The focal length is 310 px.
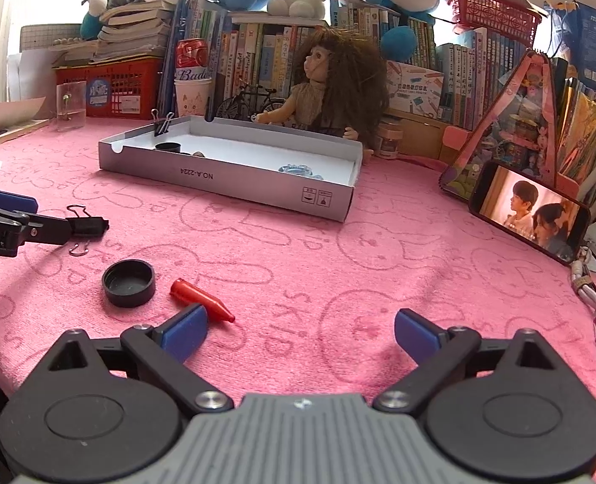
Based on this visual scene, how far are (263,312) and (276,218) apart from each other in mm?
121

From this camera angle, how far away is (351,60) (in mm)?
431

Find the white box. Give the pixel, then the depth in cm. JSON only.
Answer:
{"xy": [224, 172], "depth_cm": 28.8}

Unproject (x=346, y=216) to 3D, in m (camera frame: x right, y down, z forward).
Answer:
(0.044, -0.023, 0.285)

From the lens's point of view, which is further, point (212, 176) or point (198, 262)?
point (212, 176)

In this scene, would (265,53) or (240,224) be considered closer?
(240,224)

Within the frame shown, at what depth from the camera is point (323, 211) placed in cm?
28.5

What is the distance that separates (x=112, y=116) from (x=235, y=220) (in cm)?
62.9

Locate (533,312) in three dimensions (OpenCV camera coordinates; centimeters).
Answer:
(19.3, 6.0, 20.0)

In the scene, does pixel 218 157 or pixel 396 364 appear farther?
pixel 218 157

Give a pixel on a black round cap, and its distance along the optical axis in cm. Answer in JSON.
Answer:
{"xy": [129, 282], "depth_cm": 17.2}

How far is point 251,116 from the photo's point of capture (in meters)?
0.62

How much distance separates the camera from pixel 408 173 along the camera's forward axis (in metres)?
0.49

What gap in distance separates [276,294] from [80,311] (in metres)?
0.12

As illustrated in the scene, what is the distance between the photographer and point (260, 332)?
0.16 m

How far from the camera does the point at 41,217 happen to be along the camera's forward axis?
0.16 meters

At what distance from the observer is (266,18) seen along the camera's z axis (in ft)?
1.75

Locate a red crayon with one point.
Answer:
(203, 299)

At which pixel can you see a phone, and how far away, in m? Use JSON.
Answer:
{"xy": [532, 219], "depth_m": 0.315}

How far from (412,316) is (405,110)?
53.9 centimetres

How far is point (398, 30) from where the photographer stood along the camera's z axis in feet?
1.60
